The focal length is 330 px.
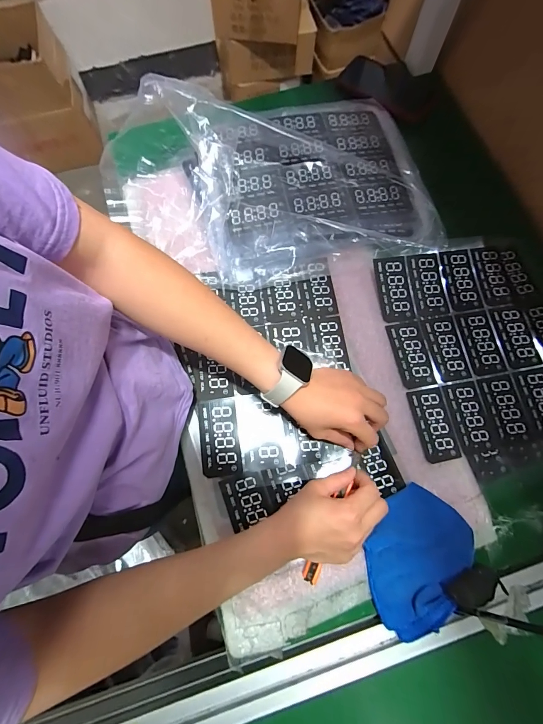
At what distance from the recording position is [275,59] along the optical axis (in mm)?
1333

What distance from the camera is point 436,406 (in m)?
0.425

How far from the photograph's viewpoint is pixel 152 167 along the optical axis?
1.698ft

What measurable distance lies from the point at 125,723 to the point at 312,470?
331 millimetres

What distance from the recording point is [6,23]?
3.973 ft

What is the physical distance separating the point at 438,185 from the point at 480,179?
2.87 inches

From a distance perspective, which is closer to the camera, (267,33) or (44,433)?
(44,433)

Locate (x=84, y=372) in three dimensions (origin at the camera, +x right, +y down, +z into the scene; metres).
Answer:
(-0.136, 0.008, 0.240)

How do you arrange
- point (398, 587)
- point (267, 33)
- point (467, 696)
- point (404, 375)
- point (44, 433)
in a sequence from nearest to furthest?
point (44, 433)
point (398, 587)
point (404, 375)
point (467, 696)
point (267, 33)

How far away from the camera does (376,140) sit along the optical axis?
20.79 inches

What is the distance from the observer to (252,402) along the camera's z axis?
0.426m

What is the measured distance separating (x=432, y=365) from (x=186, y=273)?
33.5 centimetres

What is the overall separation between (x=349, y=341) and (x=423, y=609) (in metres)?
0.310

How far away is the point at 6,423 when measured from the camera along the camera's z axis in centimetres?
17.7

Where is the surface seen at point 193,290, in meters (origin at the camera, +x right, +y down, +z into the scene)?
(-0.074, -0.068, 0.313)

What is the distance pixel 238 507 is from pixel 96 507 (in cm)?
15.9

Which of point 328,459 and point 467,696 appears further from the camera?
point 467,696

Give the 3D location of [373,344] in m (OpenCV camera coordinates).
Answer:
(0.138, -0.024, 0.448)

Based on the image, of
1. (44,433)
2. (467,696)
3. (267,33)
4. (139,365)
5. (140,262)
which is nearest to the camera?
(44,433)

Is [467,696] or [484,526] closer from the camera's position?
[484,526]

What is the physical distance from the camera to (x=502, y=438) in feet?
1.384

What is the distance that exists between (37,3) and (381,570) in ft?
6.630

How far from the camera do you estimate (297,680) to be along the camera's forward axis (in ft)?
1.176
